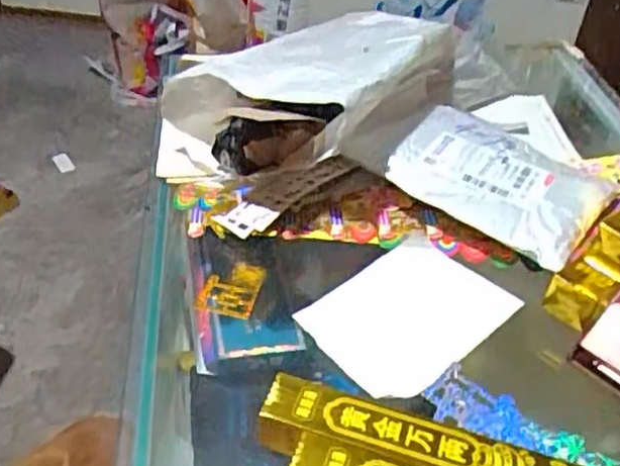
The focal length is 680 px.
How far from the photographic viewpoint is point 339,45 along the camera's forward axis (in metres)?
0.80

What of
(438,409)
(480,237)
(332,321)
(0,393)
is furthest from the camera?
(0,393)

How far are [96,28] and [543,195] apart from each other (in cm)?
212.0

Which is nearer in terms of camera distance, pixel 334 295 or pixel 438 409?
pixel 438 409

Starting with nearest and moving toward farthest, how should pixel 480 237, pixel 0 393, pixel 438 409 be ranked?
pixel 438 409 < pixel 480 237 < pixel 0 393

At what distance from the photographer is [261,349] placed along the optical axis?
753mm

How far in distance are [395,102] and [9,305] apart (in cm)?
148.3

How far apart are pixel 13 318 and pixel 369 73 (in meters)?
1.46

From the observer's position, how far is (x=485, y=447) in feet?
1.59

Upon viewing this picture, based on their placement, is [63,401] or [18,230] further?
[18,230]

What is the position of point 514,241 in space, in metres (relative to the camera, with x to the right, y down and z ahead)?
(0.192, 0.009, 0.676)

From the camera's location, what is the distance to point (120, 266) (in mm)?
1979

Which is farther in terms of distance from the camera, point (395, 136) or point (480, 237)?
point (395, 136)

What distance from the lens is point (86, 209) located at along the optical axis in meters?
2.21

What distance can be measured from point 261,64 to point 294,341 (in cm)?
31.3

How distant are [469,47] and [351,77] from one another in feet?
0.65

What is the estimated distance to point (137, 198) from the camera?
2174mm

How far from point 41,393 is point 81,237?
666mm

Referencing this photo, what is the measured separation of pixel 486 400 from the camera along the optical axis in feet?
1.85

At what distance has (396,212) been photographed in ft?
2.42

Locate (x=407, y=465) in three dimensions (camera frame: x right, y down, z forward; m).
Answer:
(0.067, 0.160, 0.469)

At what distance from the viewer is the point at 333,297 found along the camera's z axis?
25.24 inches

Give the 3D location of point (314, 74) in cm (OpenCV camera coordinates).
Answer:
(0.3, -16.4, 72.9)
